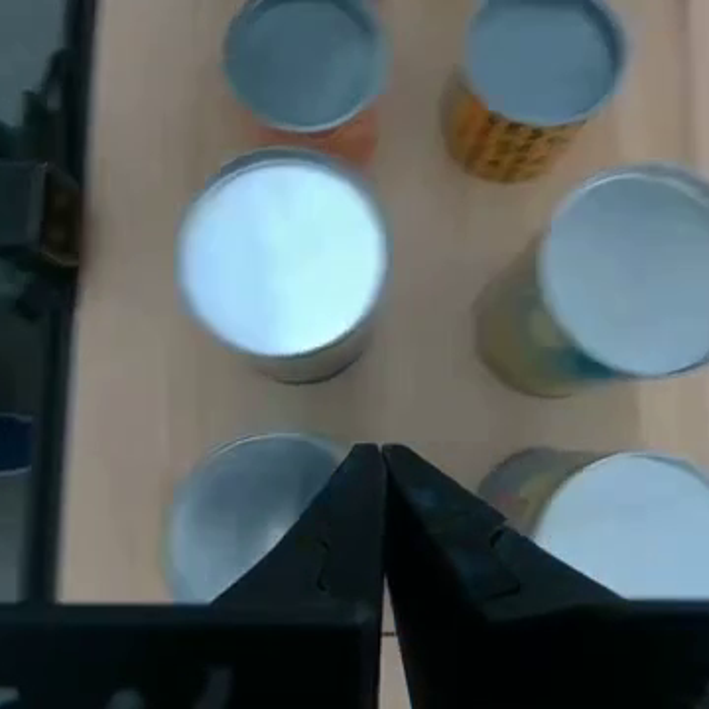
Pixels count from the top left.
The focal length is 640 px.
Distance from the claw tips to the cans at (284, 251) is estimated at 0.110 m.
